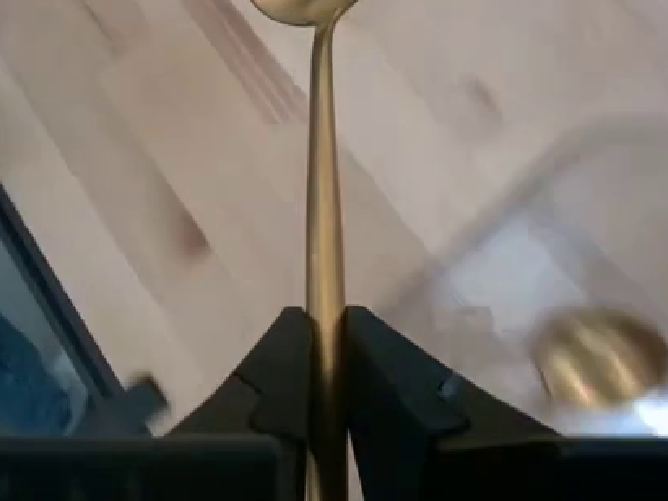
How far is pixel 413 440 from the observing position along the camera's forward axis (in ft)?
0.213

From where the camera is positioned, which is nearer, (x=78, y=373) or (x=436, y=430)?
(x=436, y=430)

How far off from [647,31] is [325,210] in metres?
0.249

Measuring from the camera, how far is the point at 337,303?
0.101 metres

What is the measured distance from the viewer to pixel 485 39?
283mm

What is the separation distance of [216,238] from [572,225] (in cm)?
18.5

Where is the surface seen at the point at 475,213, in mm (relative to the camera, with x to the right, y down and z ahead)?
(71, -19, 278)

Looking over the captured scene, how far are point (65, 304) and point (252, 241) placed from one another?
123 mm

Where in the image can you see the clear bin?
[594, 220]

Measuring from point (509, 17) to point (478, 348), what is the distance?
17.3 centimetres

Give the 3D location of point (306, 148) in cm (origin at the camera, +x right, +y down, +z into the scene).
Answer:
(-1.6, -5.6, 29.1)

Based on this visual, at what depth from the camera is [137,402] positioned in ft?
0.939

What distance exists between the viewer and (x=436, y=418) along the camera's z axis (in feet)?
0.210

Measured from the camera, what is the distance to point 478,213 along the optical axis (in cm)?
27.8

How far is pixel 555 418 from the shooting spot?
0.266 meters

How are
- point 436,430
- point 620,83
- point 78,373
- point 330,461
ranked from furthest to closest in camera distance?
point 78,373, point 620,83, point 330,461, point 436,430

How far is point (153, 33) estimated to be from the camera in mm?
305

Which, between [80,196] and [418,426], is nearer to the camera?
[418,426]
